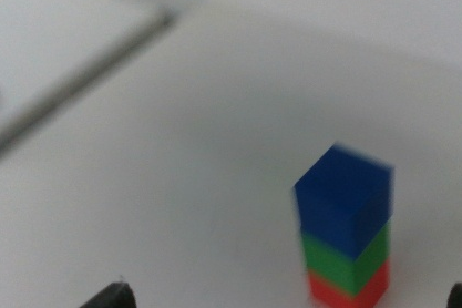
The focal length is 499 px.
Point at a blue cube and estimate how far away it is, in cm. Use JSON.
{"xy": [344, 199], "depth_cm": 33.0}
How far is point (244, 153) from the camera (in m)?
0.589
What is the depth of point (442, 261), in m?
0.454
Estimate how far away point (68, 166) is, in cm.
61.7
